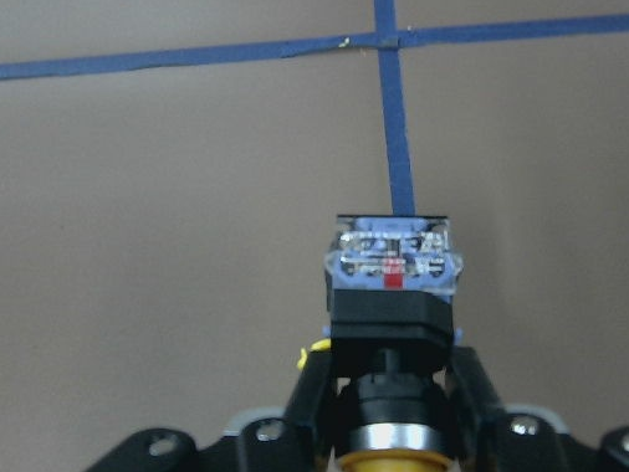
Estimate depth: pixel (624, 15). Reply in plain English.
The distance between the lens and pixel (624, 15) is 0.267 metres.
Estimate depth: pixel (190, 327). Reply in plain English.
The distance between the lens and pixel (190, 327) is 0.242 metres.
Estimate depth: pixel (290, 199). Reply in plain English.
The distance between the lens and pixel (290, 199) is 0.254 metres.
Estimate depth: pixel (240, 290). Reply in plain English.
The distance between the lens and pixel (240, 290) is 0.244 metres.
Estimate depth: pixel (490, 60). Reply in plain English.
The distance between the lens and pixel (490, 60) is 0.265 metres.
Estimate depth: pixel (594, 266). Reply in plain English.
The distance between the lens and pixel (594, 266) is 0.235 metres.
